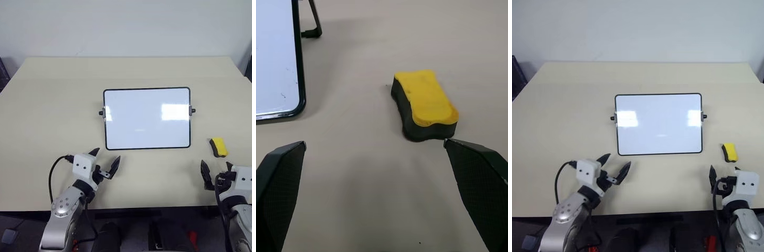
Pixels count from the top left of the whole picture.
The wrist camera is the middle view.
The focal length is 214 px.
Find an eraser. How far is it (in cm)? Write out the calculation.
Position in the image: (423, 104)
Endpoints: (399, 112), (447, 97)
Span in pixels = √((447 − 399)² + (112 − 97)²) = 50 px
Actual span ≈ 3.8 cm
Distance from the camera = focal length × actual span ÷ span in pixels = 214 × 3.8 ÷ 50 = 16.3 cm
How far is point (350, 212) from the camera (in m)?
0.12
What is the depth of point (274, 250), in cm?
6.6
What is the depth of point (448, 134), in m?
0.15
